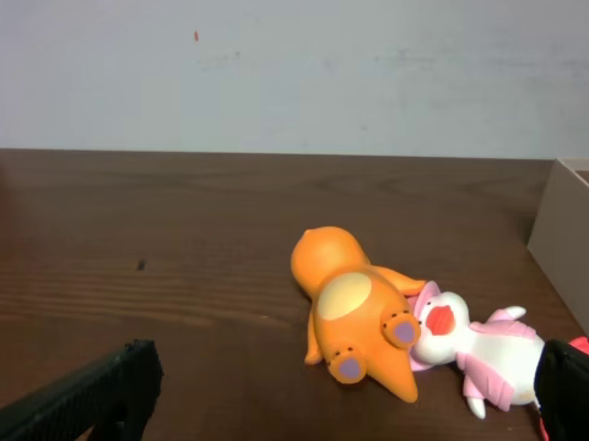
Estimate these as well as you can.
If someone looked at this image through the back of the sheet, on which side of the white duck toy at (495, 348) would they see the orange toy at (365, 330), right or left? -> Right
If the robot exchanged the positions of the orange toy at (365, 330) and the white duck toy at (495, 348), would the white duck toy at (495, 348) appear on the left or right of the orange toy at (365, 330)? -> Left
